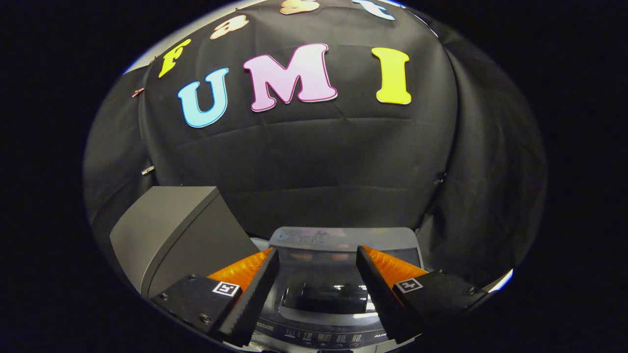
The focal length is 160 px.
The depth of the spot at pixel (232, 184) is 30.3 in.
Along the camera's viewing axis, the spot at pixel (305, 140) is 25.2 in out.
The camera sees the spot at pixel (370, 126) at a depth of 23.1 in.
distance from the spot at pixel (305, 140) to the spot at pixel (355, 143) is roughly 8.2 in
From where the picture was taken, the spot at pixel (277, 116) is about 23.0 in away.
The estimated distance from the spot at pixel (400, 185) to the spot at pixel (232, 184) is 34.6 in.
